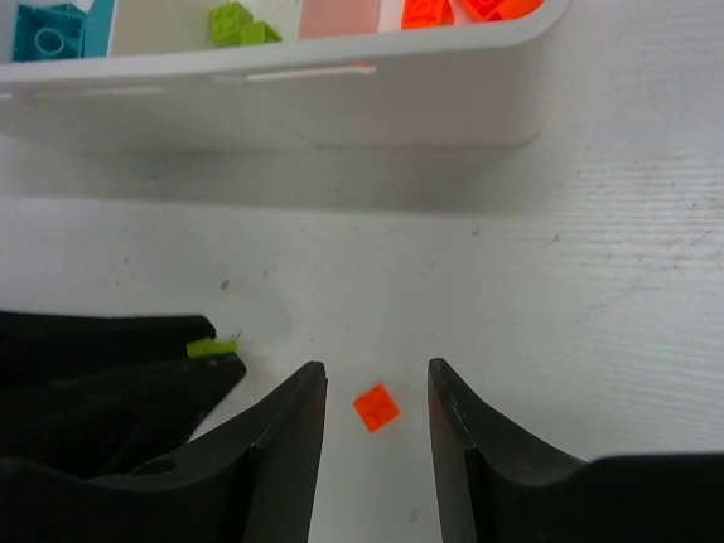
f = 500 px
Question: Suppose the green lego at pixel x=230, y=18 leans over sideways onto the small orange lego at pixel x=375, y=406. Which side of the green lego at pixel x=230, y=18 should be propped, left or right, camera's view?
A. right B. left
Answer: A. right

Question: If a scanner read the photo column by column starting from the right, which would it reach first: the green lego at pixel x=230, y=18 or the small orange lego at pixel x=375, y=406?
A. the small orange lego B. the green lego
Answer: A. the small orange lego

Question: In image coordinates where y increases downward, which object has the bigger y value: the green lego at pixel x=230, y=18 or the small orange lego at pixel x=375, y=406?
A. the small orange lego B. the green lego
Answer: A. the small orange lego

